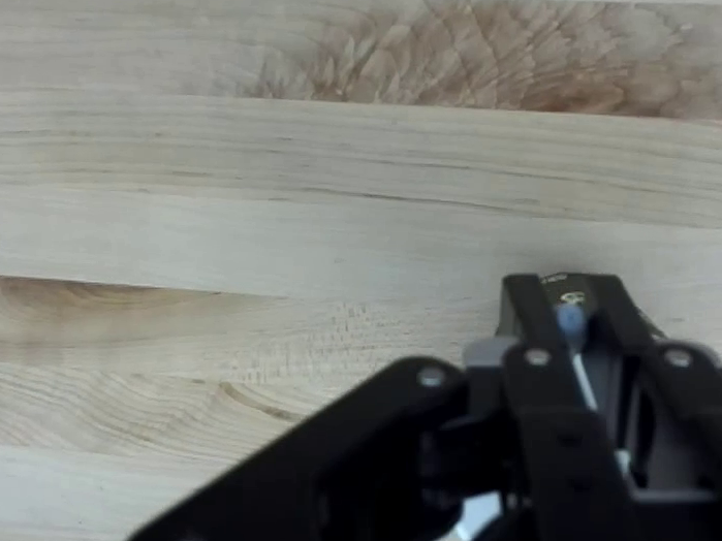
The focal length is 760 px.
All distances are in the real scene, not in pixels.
The straight-line distance between the spot at column 22, row 421 and the spot at column 538, row 211 is 26 centimetres.
The straight-line distance between the spot at column 399, row 282 and the spot at column 249, row 38 is 12 centimetres.
The straight-line distance between the spot at column 615, row 540 and the spot at column 666, row 95 is 24 centimetres.
Measured from the camera, the spot at column 538, row 211 is 30 centimetres away.
The scene depth at the spot at column 666, row 95 is 28 centimetres.
